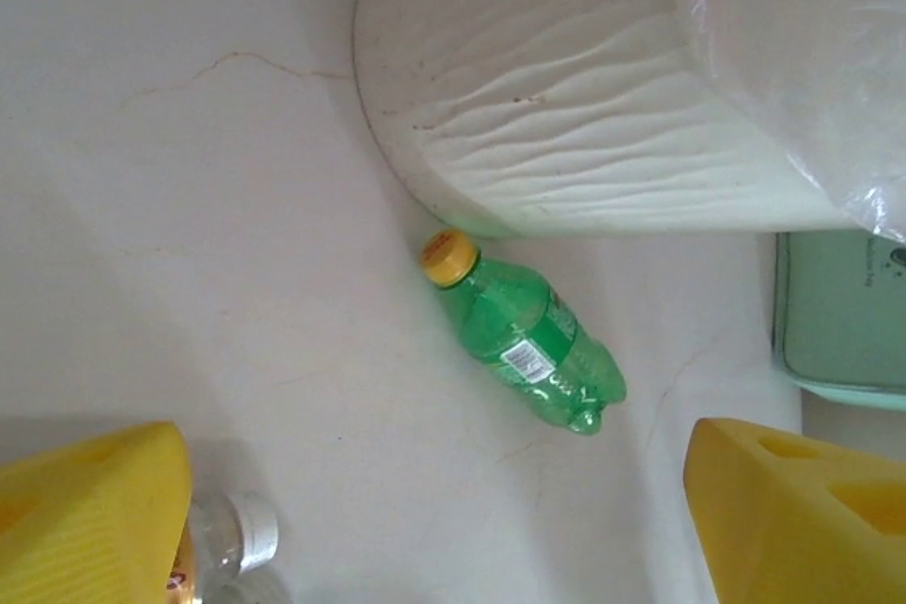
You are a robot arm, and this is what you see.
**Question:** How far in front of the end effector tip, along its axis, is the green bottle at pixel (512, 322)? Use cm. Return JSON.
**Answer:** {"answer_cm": 21.7}

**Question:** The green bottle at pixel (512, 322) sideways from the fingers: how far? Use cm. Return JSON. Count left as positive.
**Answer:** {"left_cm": -4.4}

